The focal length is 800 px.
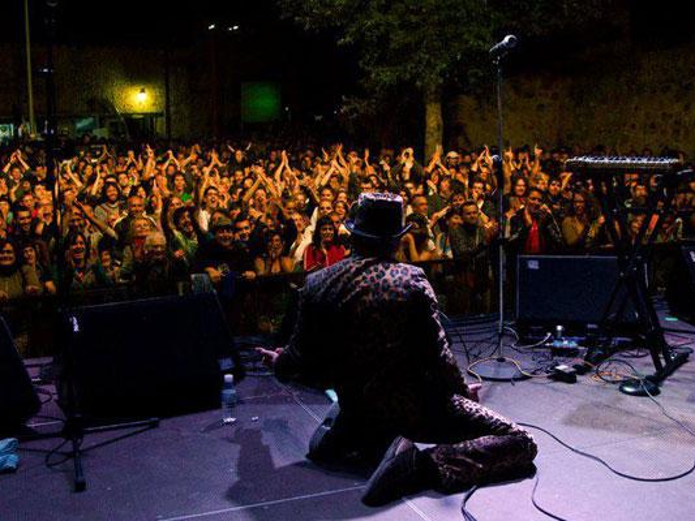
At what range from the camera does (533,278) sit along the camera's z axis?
662 centimetres

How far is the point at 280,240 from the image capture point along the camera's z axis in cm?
751

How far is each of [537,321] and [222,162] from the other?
9837 millimetres

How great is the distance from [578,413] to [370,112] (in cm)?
1453

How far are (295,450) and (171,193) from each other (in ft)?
20.9

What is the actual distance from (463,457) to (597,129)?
17049 mm

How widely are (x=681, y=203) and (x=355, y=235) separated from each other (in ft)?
25.0

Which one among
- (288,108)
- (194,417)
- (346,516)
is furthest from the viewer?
(288,108)

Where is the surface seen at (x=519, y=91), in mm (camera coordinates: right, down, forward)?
(4446, -4362, 20621)

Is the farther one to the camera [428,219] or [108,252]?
[428,219]

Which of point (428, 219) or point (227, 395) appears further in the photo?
point (428, 219)

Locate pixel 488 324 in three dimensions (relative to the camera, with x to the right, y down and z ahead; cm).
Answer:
(130, 60, 737)

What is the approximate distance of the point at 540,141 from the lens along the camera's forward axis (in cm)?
2080

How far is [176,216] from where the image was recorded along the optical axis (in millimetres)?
8200

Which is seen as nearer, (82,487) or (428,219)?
(82,487)

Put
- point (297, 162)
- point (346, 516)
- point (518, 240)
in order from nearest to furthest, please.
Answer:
1. point (346, 516)
2. point (518, 240)
3. point (297, 162)

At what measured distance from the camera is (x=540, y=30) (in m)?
16.7

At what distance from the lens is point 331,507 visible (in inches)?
145

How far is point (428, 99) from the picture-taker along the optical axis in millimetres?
17131

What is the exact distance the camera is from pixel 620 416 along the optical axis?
190 inches

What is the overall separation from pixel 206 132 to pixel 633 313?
78.5 ft

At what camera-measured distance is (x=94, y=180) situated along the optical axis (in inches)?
460

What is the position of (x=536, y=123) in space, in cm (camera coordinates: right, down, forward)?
(491, -357, 2074)
